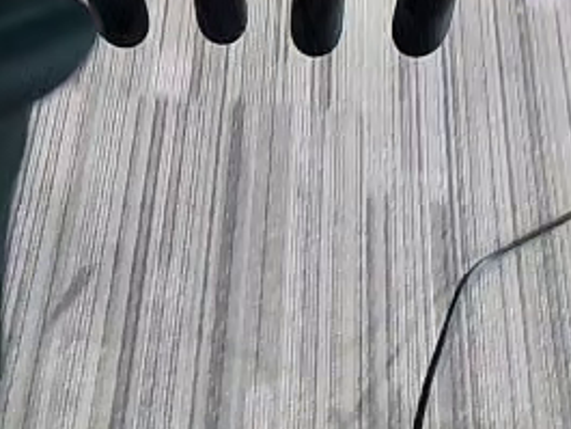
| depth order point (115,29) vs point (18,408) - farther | point (18,408) |
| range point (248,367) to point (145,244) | 5 inches |
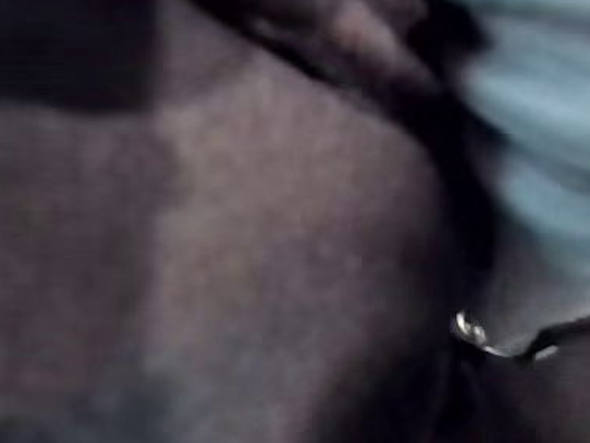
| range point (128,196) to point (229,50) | 1 inch |
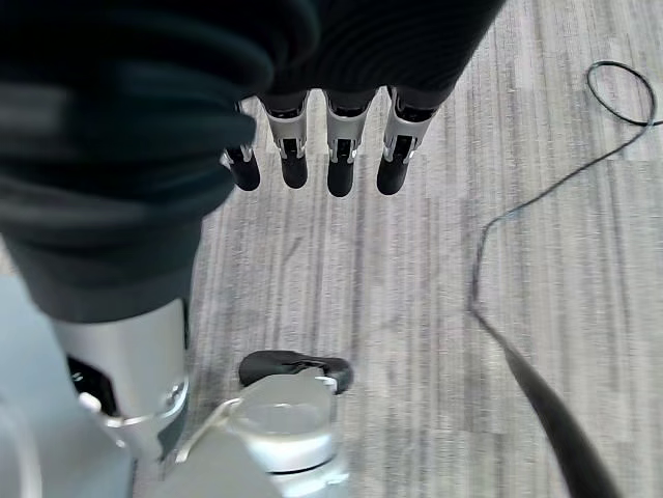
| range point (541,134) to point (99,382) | 30 inches |
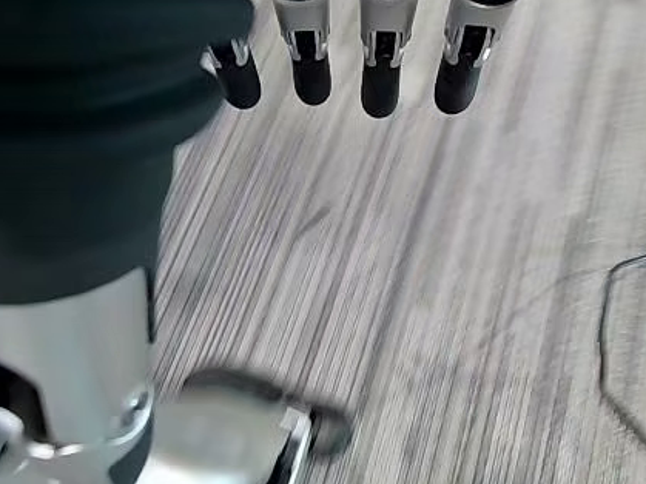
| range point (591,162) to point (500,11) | 22 inches |
